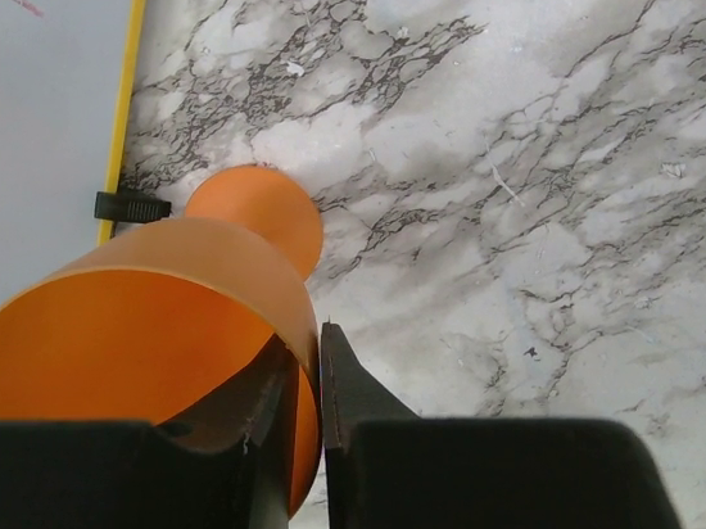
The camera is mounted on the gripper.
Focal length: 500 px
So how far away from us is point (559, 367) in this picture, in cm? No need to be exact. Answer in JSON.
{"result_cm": 28}
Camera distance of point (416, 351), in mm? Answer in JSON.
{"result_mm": 284}
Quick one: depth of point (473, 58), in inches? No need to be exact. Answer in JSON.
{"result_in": 10}
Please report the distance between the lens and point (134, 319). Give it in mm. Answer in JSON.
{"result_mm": 163}
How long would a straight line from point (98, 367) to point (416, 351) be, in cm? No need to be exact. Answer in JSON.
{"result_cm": 18}
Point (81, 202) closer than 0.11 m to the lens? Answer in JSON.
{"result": false}
